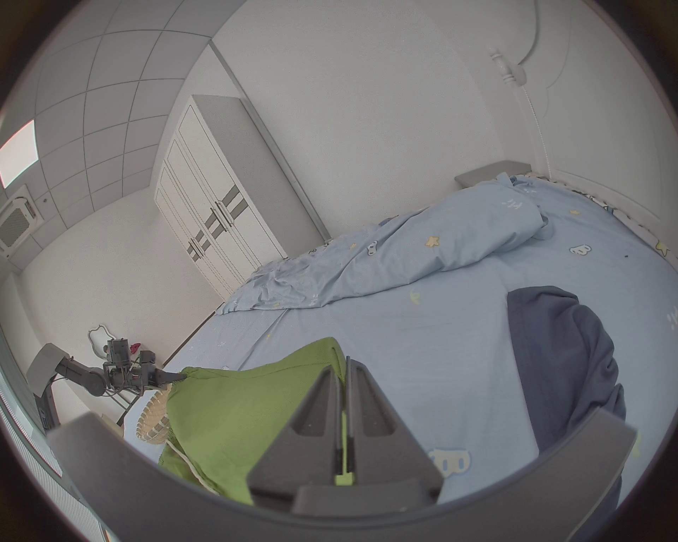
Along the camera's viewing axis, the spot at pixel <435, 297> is 0.33 m out.
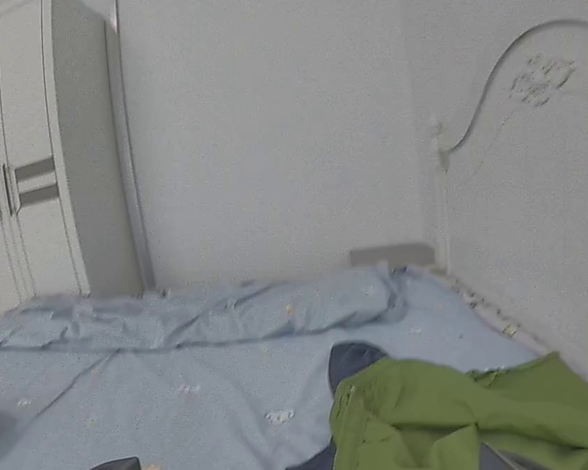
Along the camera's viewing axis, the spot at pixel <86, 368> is 0.81 m out.
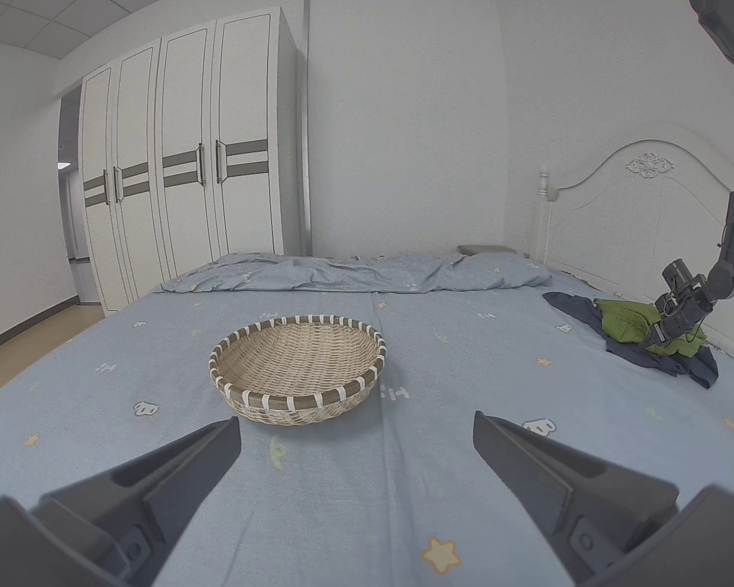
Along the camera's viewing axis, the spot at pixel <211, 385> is 0.40 m out.
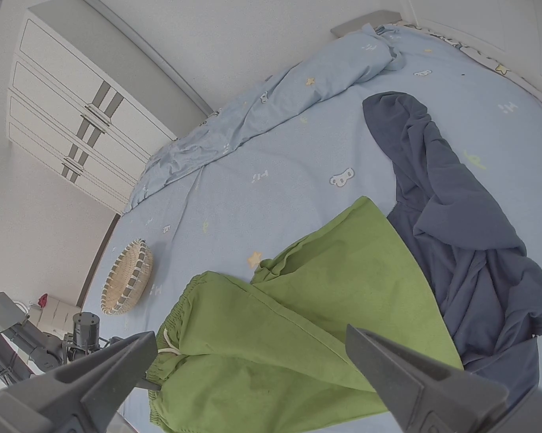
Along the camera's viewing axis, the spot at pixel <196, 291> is 0.38 m out.
